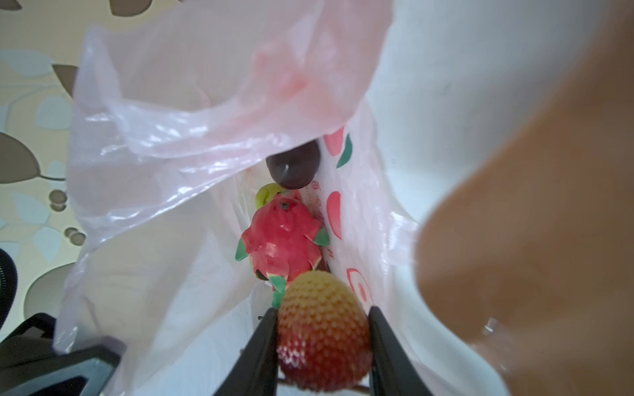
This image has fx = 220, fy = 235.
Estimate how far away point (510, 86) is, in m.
0.078
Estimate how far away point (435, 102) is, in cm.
10.0
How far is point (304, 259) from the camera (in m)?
0.265
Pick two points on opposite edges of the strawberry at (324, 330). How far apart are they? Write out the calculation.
Physical size ≈ 3.2 cm
Edges: (278, 336), (368, 326)
Size in the image = √((368 - 278)² + (336 - 326)²) = 91 px
